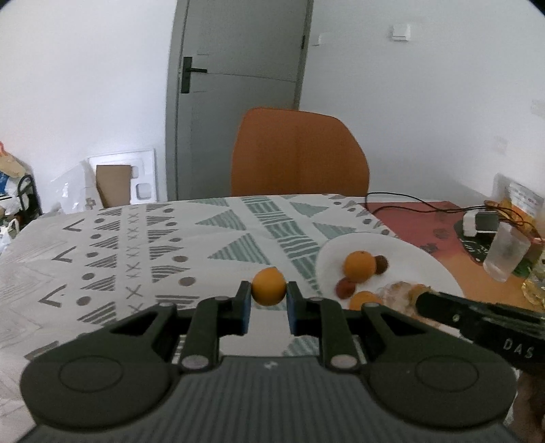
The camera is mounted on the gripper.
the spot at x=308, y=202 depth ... 50.4 cm
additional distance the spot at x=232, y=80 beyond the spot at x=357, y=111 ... 25.1 cm
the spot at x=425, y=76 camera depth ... 71.4 cm
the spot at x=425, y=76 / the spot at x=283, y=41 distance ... 103.0 cm
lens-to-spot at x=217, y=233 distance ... 36.6 cm
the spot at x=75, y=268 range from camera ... 25.5 cm
